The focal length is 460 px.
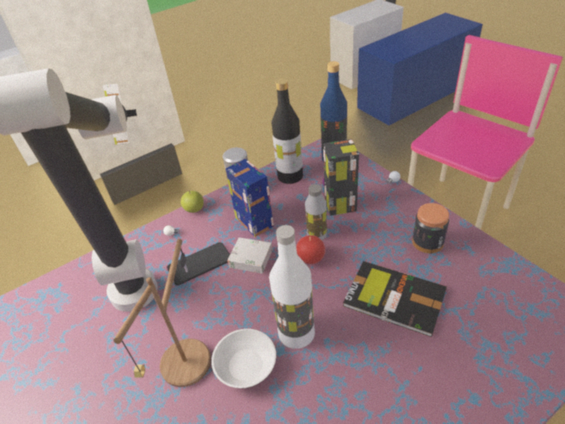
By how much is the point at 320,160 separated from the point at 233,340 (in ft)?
2.143

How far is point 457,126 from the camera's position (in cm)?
228.2

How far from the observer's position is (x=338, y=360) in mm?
909

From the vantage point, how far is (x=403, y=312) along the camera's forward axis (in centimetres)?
96.4

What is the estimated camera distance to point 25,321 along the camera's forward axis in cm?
104.3

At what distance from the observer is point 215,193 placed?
1318mm

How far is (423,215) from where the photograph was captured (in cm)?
104.0

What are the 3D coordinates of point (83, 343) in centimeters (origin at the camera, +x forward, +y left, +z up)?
(98.8, 42.7, -28.2)

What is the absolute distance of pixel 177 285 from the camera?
107.9 cm

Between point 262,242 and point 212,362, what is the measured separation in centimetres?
33.0

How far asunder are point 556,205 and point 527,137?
1.766 ft

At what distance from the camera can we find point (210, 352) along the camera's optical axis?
3.100ft

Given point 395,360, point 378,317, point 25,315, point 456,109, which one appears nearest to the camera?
point 395,360

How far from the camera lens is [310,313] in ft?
2.895

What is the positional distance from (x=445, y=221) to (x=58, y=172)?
78.5 cm

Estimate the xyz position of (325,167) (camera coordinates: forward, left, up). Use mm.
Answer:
(1163, -108, 114)

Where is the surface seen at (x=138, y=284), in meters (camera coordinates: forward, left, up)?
(1.028, 0.323, -0.162)

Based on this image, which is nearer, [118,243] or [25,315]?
[118,243]

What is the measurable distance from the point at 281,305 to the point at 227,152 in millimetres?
548

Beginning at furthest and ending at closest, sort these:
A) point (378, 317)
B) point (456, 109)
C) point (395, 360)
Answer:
1. point (456, 109)
2. point (378, 317)
3. point (395, 360)

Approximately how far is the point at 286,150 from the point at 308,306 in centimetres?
51.5
